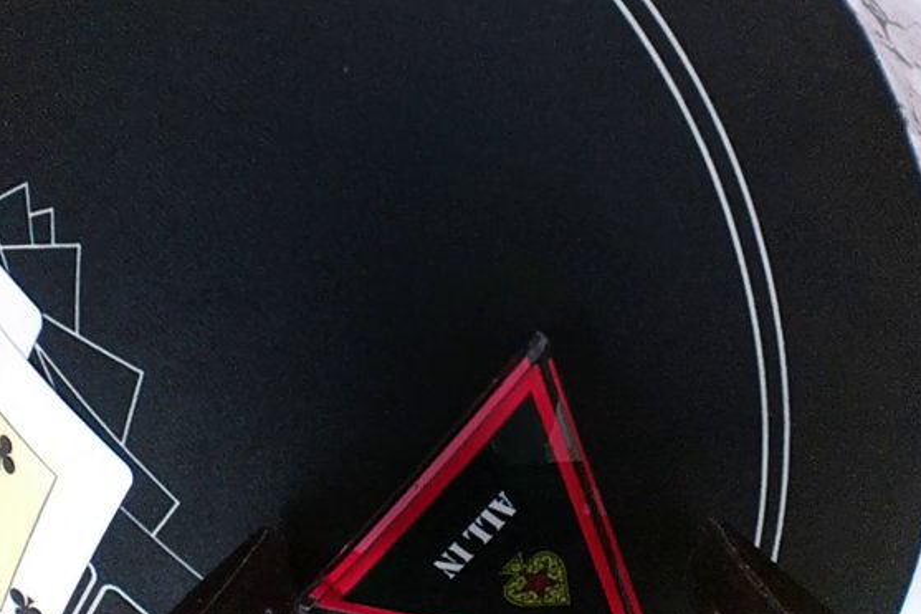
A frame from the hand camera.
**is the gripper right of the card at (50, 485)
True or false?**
True.

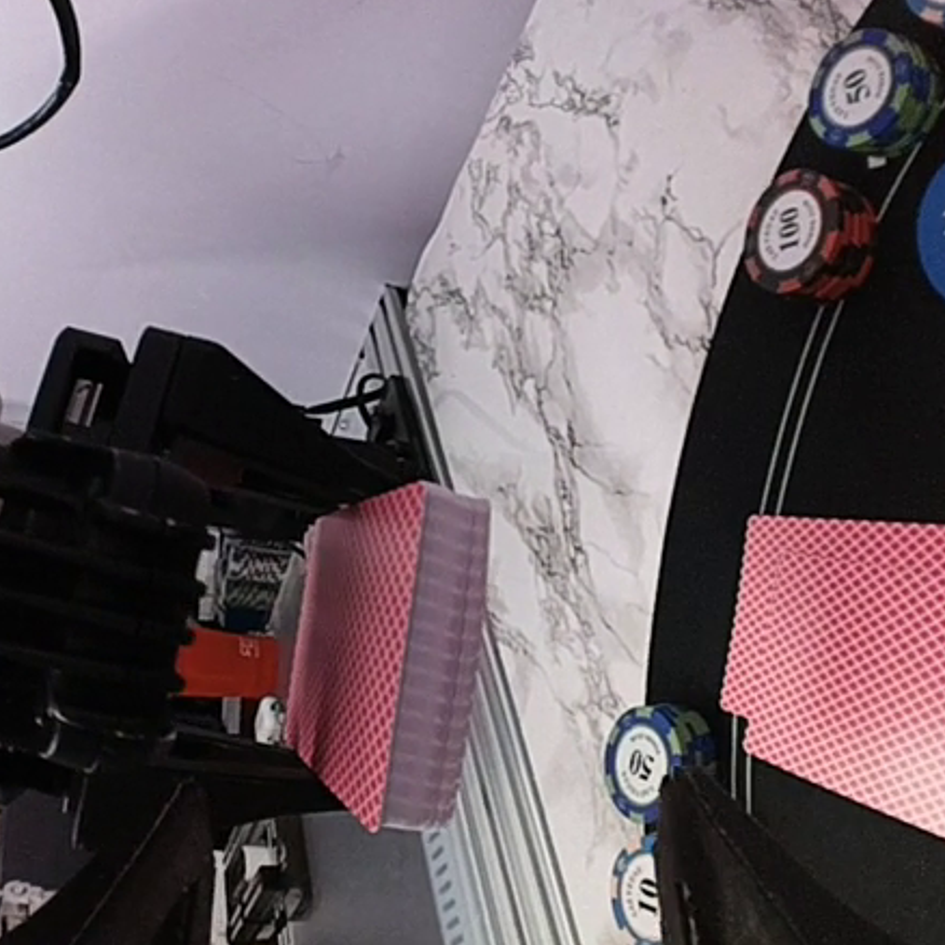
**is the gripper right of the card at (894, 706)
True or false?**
False.

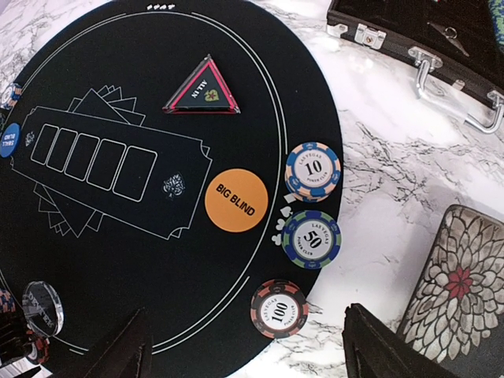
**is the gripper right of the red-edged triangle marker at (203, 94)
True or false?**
True.

